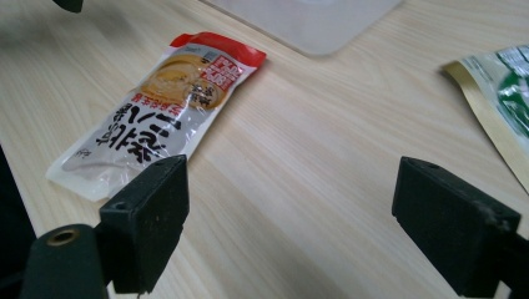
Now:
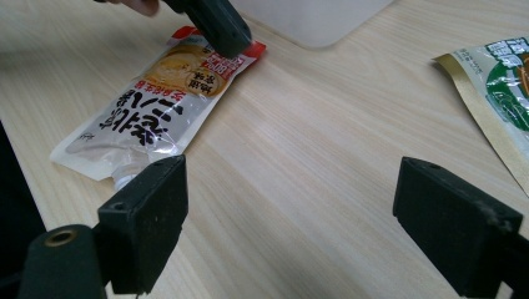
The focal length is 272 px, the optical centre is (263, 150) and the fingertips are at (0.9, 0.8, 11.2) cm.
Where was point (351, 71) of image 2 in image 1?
[355, 80]
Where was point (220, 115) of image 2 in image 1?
[219, 128]
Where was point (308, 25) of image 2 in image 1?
[311, 32]
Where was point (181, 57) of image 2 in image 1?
[179, 68]
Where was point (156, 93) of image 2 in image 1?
[154, 107]
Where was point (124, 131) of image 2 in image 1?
[120, 148]
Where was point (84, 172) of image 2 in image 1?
[80, 192]
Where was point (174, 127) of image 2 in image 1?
[172, 143]
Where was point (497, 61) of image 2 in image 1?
[508, 69]
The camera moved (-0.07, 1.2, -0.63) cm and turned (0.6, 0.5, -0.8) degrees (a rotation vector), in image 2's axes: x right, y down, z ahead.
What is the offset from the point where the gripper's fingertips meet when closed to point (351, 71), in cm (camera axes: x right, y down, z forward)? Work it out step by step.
Same point in image 1: (355, 80)
Lens distortion: small
With the camera's turn undone = (355, 80) rotated by (-0.6, -0.5, 0.8) degrees = (353, 84)
Disparity in y = 84 - 71 = 13 px
Pixels from centre = 84 - 150 = -66 px
Depth = (focal length * move down - pixels from centre * move ahead) / disparity = (272 * 1.2 - (-66) * (-0.63)) / 13 = (326.4 - 41.58) / 13 = 284.82 / 13 = 21.9 cm
Right of the camera = (x - centre x) * depth / focal length = (351 - 263) * 21.9 / 272 = 7.1 cm
Down from the camera = (y - centre y) * depth / focal length = (71 - 150) * 21.9 / 272 = -6.4 cm
From the fingertips = (right, down, depth) - fingertips = (7.1, -6.4, 21.9) - (0.9, 0.8, 11.2) = (6.2, -7.2, 10.7) cm
Would the fingertips close on that exact spot? no
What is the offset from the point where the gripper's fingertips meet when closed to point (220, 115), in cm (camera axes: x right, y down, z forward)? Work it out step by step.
Same point in image 1: (219, 128)
Lens distortion: small
With the camera's turn undone = (219, 128) rotated by (-0.6, -0.5, 0.8) degrees = (217, 130)
Disparity in y = 130 - 115 = 15 px
Pixels from centre = 130 - 150 = -20 px
Depth = (focal length * move down - pixels from centre * move ahead) / disparity = (272 * 1.2 - (-20) * (-0.63)) / 15 = (326.4 - 12.6) / 15 = 313.8 / 15 = 20.9 cm
Right of the camera = (x - centre x) * depth / focal length = (220 - 263) * 20.9 / 272 = -3.3 cm
Down from the camera = (y - centre y) * depth / focal length = (115 - 150) * 20.9 / 272 = -2.7 cm
From the fingertips = (right, down, depth) - fingertips = (-3.3, -2.7, 20.9) - (0.9, 0.8, 11.2) = (-4.2, -3.5, 9.7) cm
Would the fingertips close on that exact spot? no
